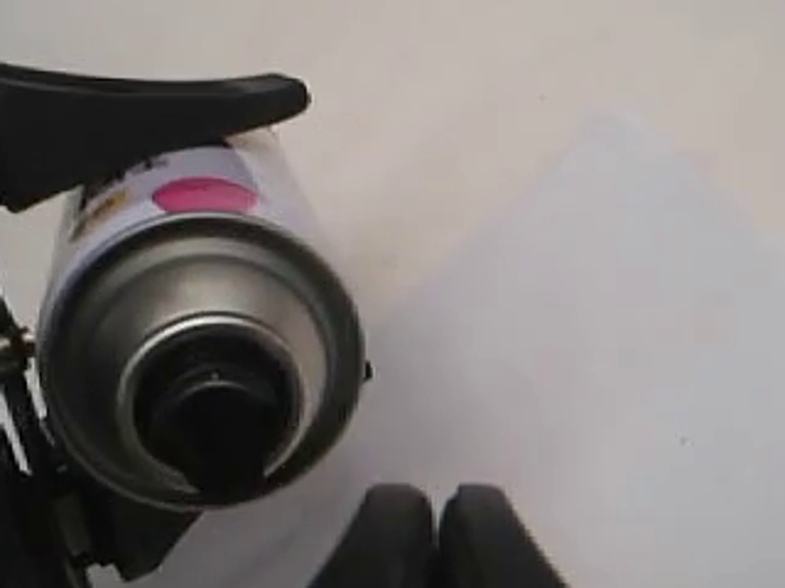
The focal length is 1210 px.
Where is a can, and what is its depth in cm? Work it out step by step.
Location: (199, 324)
Endpoints: (44, 401), (332, 269)
Apparent size = √((332 - 44)² + (401 - 269)²) = 317 px
Real size ≈ 6.1 cm
Depth = focal length × real size / apparent size = 1210 × 6.1 / 317 = 23.3 cm
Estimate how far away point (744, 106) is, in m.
0.376
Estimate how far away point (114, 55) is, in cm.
64.5
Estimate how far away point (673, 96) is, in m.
0.397
